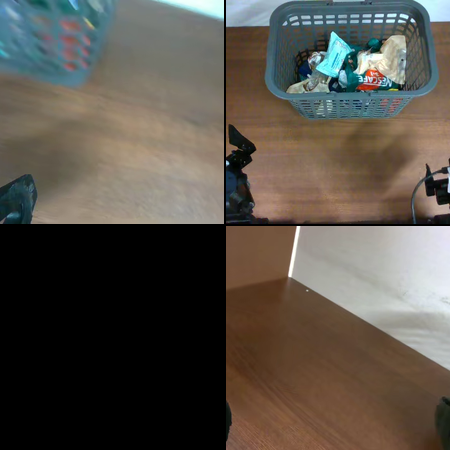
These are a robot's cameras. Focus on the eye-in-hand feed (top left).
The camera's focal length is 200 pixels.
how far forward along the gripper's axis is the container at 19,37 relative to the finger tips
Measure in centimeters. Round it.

19

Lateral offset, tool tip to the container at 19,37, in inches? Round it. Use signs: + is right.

-6

